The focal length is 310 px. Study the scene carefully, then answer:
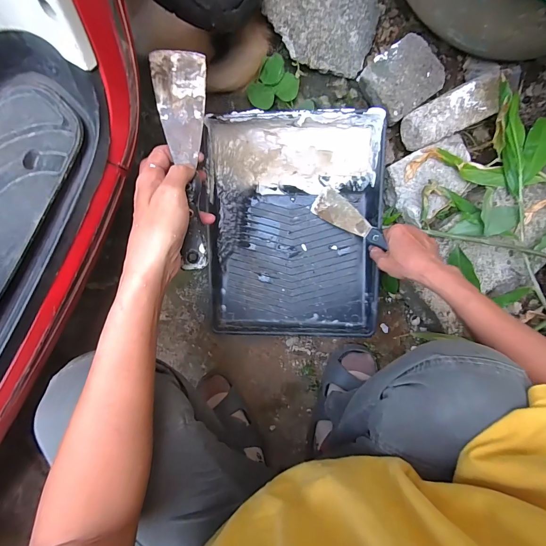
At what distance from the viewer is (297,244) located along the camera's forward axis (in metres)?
0.54

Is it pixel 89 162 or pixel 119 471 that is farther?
pixel 89 162

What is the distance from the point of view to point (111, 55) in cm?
22.1

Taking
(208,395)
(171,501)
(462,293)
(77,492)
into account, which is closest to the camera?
(77,492)

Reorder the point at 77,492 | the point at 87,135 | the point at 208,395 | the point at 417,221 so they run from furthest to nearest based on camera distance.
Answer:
1. the point at 208,395
2. the point at 417,221
3. the point at 87,135
4. the point at 77,492

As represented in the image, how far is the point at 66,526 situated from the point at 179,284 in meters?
0.40

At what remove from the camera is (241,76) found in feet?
1.73

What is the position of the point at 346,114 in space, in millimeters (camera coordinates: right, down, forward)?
(110, -237, 463)

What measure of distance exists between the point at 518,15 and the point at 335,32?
0.26m

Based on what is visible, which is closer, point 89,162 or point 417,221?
point 89,162

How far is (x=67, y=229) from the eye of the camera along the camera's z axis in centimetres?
27.0

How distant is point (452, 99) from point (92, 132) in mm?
529

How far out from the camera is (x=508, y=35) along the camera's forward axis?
1.432 ft

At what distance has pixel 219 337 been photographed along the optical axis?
607 millimetres

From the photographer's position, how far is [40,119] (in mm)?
265

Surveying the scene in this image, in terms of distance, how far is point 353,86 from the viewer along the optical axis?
0.57 metres

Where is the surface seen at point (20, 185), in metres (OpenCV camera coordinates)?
(-0.217, -0.076, 0.266)

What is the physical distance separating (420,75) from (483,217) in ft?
0.87

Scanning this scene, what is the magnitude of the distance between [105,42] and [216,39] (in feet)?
1.19

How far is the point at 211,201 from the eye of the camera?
0.51m

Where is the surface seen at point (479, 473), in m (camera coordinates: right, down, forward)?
(0.145, 0.140, 0.216)

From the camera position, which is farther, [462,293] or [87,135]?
[462,293]

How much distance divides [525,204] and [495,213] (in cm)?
6.7
